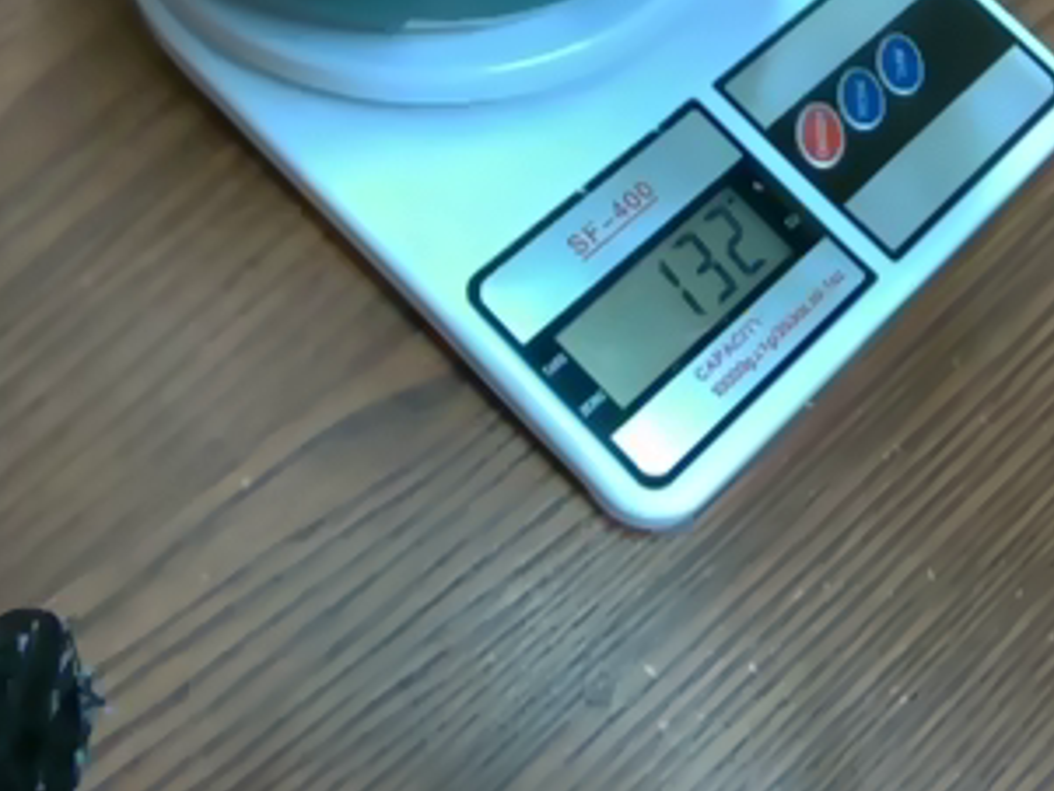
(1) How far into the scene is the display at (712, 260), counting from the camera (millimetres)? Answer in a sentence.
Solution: The range from the camera to the display at (712, 260) is 235 millimetres.
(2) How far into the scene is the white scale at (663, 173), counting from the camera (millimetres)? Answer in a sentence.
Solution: The range from the camera to the white scale at (663, 173) is 240 millimetres.
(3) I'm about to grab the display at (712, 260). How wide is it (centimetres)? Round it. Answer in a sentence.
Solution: To fit around the display at (712, 260), the fingers should spread 2 centimetres.
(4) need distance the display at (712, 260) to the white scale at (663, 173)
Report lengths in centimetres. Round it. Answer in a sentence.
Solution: The real-world distance between the display at (712, 260) and the white scale at (663, 173) is approximately 2 centimetres.
